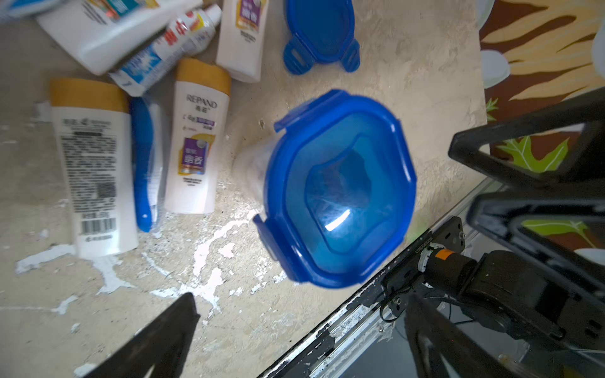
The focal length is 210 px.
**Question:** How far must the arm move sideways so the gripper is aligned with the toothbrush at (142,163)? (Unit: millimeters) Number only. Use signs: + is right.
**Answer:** -128

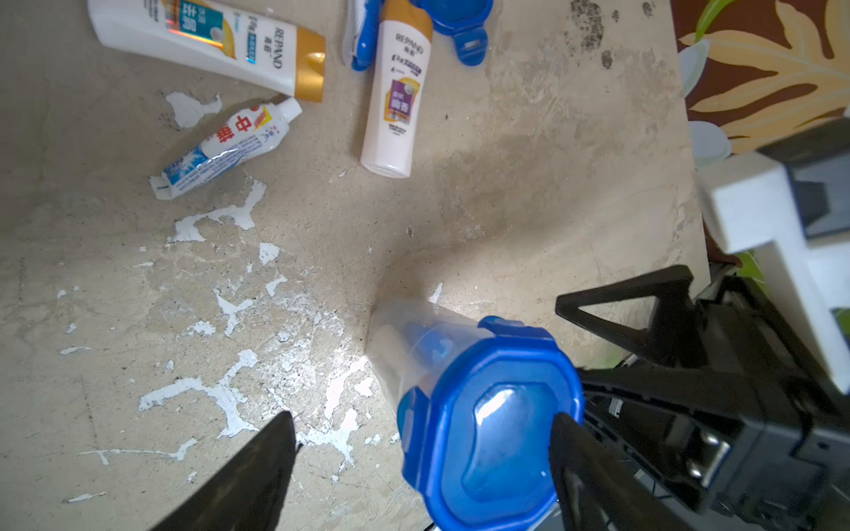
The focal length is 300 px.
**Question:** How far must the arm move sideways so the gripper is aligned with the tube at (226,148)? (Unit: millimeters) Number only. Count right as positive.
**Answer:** -124

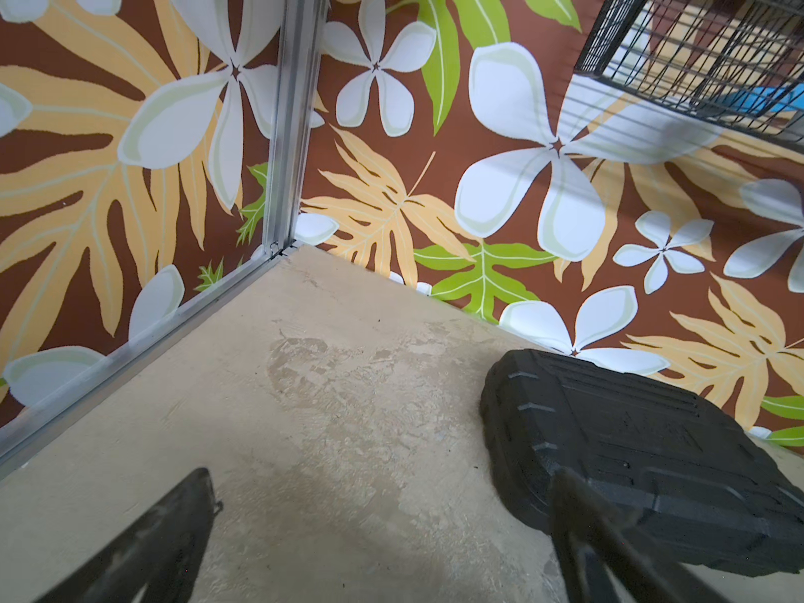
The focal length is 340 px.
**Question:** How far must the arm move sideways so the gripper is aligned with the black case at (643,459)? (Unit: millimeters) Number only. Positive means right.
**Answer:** 193

